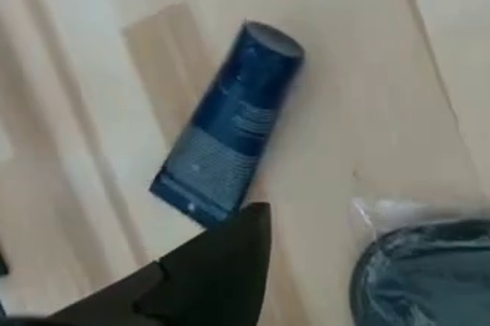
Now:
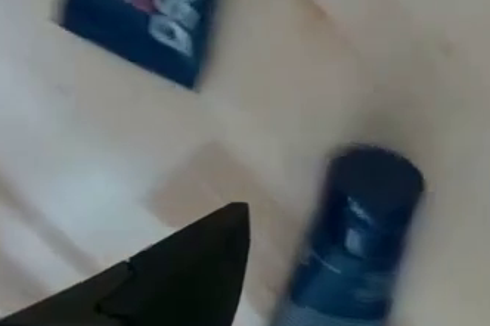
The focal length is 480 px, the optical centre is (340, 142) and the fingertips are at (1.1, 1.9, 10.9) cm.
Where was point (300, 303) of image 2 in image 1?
[196, 127]
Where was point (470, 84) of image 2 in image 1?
[357, 10]
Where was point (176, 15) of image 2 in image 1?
out of view
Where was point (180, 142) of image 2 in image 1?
out of view
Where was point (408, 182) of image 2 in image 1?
[293, 49]
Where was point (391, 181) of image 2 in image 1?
[282, 44]
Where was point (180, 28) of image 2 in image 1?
out of view
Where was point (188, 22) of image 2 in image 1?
out of view
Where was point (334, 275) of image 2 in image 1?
[225, 98]
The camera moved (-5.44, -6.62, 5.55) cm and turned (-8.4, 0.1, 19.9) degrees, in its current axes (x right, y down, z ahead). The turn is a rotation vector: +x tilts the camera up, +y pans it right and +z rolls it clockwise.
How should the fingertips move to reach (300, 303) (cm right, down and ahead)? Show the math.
Match in image 1: (196, 127)
Lens distortion: small
With the camera's turn undone = (196, 127) rotated by (8.4, -0.1, -19.9) degrees = (185, 108)
Parallax in y = 108 - 303 = -195 px
Pixels from centre = 108 - 142 = -34 px
Depth = (focal length * move down - pixels from centre * move ahead) / parallax = (480 * (-6.62) - (-34) * 5.55) / (-195) = (-3177.6 - (-188.7)) / (-195) = -2988.9 / (-195) = 15.3 cm
Right of the camera = (x - centre x) * depth / focal length = (300 - 340) * 15.3 / 480 = -1.3 cm
Down from the camera = (y - centre y) * depth / focal length = (303 - 142) * 15.3 / 480 = 5.1 cm
From the fingertips = (right, down, depth) - fingertips = (-1.3, 5.1, 15.3) - (1.1, 1.9, 10.9) = (-2.4, 3.2, 4.4) cm
Between the fingers? no
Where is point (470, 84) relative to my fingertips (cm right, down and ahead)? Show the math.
Match in image 1: (357, 10)
Lens distortion: small
With the camera's turn undone = (357, 10) rotated by (8.4, -0.1, -19.9) degrees = (296, -66)
Parallax in x = 296 - 470 = -174 px
Pixels from centre = 296 - 340 = -44 px
Depth = (focal length * move right - pixels from centre * move ahead) / parallax = (480 * (-5.44) - (-44) * 5.55) / (-174) = (-2611.2 - (-244.2)) / (-174) = -2367 / (-174) = 13.6 cm
Right of the camera = (x - centre x) * depth / focal length = (470 - 340) * 13.6 / 480 = 3.7 cm
Down from the camera = (y - centre y) * depth / focal length = (84 - 142) * 13.6 / 480 = -1.6 cm
From the fingertips = (right, down, depth) - fingertips = (3.7, -1.6, 13.6) - (1.1, 1.9, 10.9) = (2.6, -3.5, 2.7) cm
Between the fingers? no
